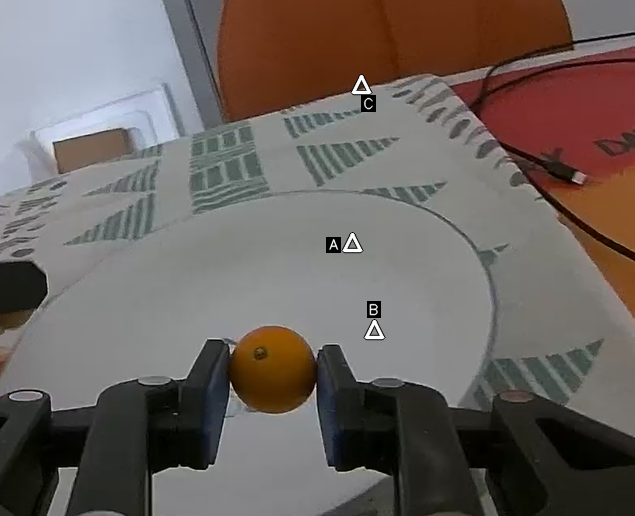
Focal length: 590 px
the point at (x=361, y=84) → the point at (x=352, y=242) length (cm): 54
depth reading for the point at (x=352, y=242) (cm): 29
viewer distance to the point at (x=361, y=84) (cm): 78
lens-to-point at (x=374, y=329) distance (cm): 25
